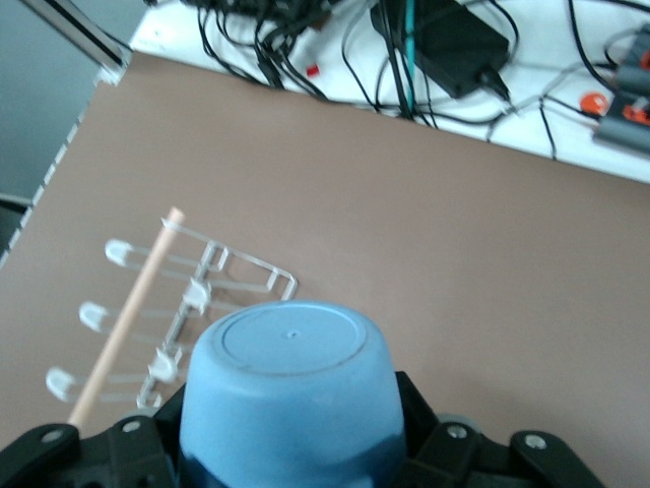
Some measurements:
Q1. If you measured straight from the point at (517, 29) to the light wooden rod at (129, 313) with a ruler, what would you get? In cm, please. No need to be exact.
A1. 56

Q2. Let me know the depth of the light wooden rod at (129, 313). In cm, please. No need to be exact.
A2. 34

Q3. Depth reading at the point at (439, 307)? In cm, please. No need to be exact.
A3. 44

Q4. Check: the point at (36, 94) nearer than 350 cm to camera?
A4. Yes.

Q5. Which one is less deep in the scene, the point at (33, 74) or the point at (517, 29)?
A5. point at (517, 29)

